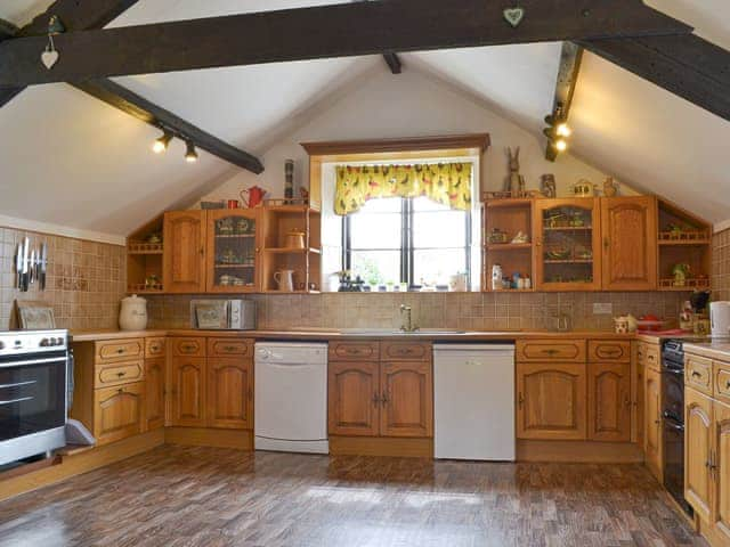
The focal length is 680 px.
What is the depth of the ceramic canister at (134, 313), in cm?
576.6
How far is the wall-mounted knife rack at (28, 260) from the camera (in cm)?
476.2
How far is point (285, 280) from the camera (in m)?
5.777
